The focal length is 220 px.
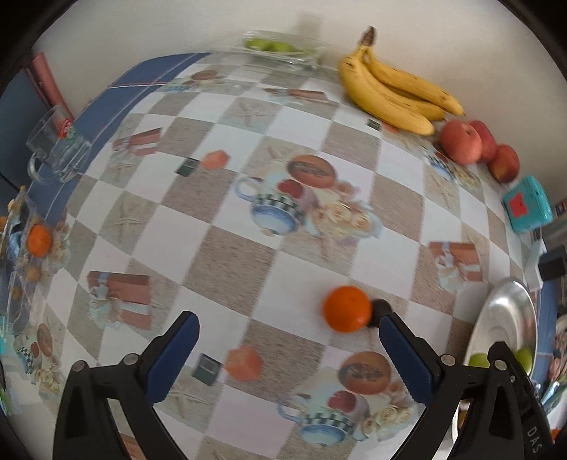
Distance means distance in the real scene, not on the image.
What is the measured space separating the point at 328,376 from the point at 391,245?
13.2 cm

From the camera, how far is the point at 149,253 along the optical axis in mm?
176

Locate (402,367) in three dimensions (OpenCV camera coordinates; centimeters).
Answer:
(5.2, 5.3, 7.8)

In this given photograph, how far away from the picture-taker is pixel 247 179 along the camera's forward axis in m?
0.204

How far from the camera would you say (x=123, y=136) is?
0.220 metres

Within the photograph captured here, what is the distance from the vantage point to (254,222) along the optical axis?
19.1 centimetres

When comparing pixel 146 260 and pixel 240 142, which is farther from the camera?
pixel 240 142

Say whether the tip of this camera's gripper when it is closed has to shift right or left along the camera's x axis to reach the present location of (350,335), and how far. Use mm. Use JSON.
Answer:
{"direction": "right", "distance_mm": 53}

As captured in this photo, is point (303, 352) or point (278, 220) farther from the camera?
point (278, 220)

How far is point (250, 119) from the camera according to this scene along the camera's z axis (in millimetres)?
229

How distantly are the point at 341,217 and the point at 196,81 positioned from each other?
33.2 centimetres

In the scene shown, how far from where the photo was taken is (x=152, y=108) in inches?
9.13

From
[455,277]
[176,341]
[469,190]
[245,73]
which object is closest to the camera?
[176,341]

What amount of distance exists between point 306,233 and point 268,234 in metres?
0.033

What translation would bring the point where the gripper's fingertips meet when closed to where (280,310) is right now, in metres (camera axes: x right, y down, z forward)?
(-0.005, 0.014, 0.039)

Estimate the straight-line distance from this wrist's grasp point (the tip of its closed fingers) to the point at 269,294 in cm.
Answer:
4.5

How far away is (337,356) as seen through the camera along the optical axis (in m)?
0.160

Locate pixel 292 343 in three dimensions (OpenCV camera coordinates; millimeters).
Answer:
(4, 75, 162)

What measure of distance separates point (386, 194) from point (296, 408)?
222 millimetres

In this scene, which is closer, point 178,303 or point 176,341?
point 176,341

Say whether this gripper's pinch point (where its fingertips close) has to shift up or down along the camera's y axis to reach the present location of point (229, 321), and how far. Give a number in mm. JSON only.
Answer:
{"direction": "down", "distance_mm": 23}

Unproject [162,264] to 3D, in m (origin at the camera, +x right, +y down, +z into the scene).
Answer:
(-0.113, 0.013, 0.174)

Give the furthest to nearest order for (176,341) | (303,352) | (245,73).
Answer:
1. (245,73)
2. (303,352)
3. (176,341)

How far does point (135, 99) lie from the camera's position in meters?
0.254

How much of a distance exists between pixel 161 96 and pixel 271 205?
28.5 centimetres

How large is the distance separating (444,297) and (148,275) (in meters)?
0.293

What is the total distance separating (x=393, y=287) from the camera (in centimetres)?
18.1
